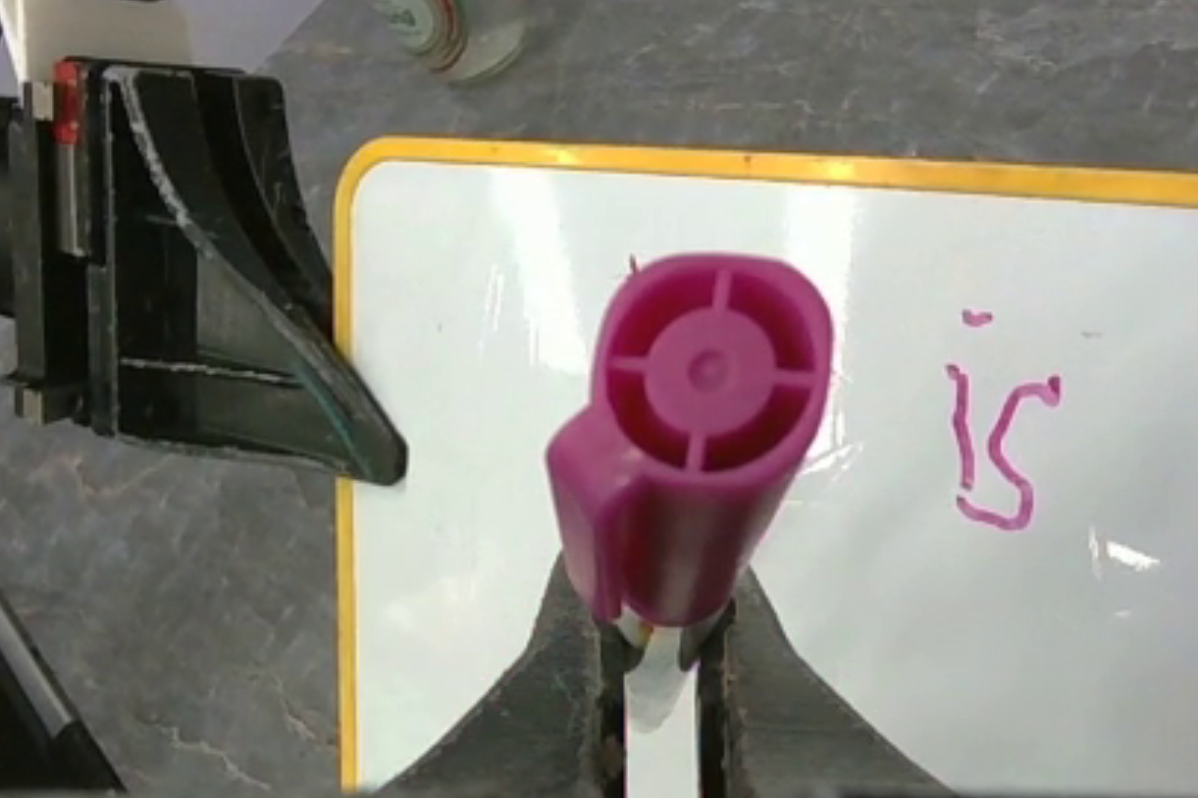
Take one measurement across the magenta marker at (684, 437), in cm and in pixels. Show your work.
Real size ≈ 1.2 cm
Opposite edges: (592, 398), (790, 483)
Apparent size = √((790 - 592)² + (483 - 398)²) = 215 px
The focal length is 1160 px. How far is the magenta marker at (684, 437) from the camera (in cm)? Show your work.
Depth = focal length · real size / apparent size = 1160 · 1.2 / 215 = 6.5 cm
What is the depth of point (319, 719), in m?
0.415
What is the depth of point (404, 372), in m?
0.307
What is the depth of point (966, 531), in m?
0.230
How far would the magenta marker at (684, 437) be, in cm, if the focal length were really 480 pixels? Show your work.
Depth = focal length · real size / apparent size = 480 · 1.2 / 215 = 2.7 cm
